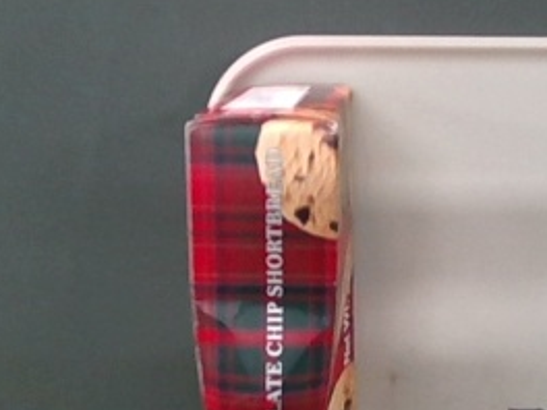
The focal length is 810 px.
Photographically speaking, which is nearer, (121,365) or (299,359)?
(299,359)

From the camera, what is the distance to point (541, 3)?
259mm

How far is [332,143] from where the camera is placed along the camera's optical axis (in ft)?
0.58

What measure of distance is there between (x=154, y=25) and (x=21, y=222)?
0.08 metres

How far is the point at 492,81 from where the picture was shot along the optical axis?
0.861 feet

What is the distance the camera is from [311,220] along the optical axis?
0.585ft

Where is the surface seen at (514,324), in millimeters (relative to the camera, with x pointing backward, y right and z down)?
(-278, 84, 41)

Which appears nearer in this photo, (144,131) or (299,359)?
(299,359)

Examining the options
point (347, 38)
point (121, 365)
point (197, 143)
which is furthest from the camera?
point (121, 365)

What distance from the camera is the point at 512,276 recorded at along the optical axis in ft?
0.90

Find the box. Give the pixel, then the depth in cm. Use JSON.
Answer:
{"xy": [268, 295], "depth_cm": 18.1}

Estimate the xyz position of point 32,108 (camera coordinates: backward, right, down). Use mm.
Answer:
(-277, -82, -33)

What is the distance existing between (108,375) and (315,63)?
0.13 m

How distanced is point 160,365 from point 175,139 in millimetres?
81

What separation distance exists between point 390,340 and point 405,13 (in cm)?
11.3

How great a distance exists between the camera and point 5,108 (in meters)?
0.28

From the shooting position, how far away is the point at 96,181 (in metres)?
0.28

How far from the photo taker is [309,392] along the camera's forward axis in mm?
189
